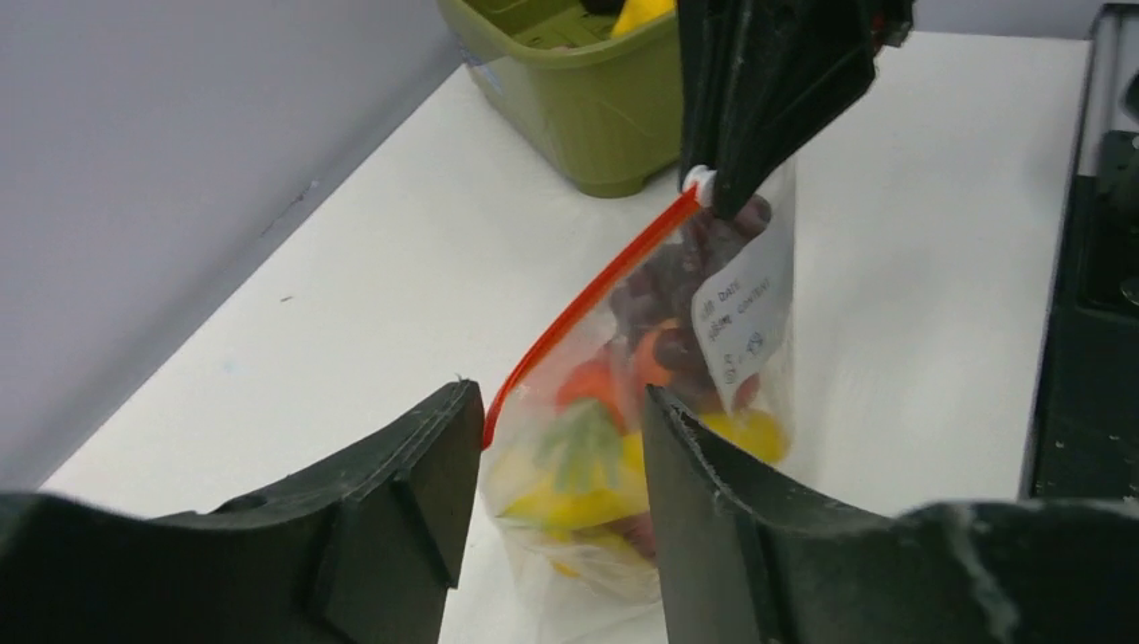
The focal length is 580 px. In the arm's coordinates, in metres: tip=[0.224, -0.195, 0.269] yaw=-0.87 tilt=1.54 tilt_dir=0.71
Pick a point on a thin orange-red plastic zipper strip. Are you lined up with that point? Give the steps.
Thin orange-red plastic zipper strip: pixel (681, 208)
Going straight down, the gripper lands at: (666, 613)
Error right in the image ≈ 0.038 m
Error up in the image ≈ 0.105 m
Image right, in the arm's axes = (cos(yaw), sin(yaw)) = (cos(-0.87), sin(-0.87)) = (0.645, -0.764)
Image up, in the arm's axes = (-sin(yaw), cos(yaw)) = (0.764, 0.645)
Move = error right × image right + error up × image up = 0.038 × (0.645, -0.764) + 0.105 × (0.764, 0.645) = (0.105, 0.039) m
Goal = tip + move = (0.224, -0.195) + (0.105, 0.039) = (0.329, -0.156) m
Length of the move = √(0.105² + 0.039²) = 0.112 m
Lined up (within 0.02 m)? 0.112 ≥ 0.02, so no
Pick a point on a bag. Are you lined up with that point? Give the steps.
Bag: pixel (677, 321)
Going straight down, the gripper lands at: (666, 613)
Error right in the image ≈ 0.031 m
Error up in the image ≈ 0.071 m
Image right, in the arm's axes = (cos(yaw), sin(yaw)) = (cos(-0.87), sin(-0.87)) = (0.645, -0.764)
Image up, in the arm's axes = (-sin(yaw), cos(yaw)) = (0.764, 0.645)
Move = error right × image right + error up × image up = 0.031 × (0.645, -0.764) + 0.071 × (0.764, 0.645) = (0.074, 0.022) m
Goal = tip + move = (0.224, -0.195) + (0.074, 0.022) = (0.298, -0.173) m
Length of the move = √(0.074² + 0.022²) = 0.077 m
Lined up (within 0.02 m)? 0.077 ≥ 0.02, so no
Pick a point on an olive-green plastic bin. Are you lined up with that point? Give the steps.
Olive-green plastic bin: pixel (583, 87)
Going straight down, the gripper lands at: (666, 613)
Error right in the image ≈ -0.022 m
Error up in the image ≈ 0.356 m
Image right, in the arm's axes = (cos(yaw), sin(yaw)) = (cos(-0.87), sin(-0.87)) = (0.645, -0.764)
Image up, in the arm's axes = (-sin(yaw), cos(yaw)) = (0.764, 0.645)
Move = error right × image right + error up × image up = -0.022 × (0.645, -0.764) + 0.356 × (0.764, 0.645) = (0.258, 0.246) m
Goal = tip + move = (0.224, -0.195) + (0.258, 0.246) = (0.482, 0.051) m
Length of the move = √(0.258² + 0.246²) = 0.356 m
Lined up (within 0.02 m)? 0.356 ≥ 0.02, so no
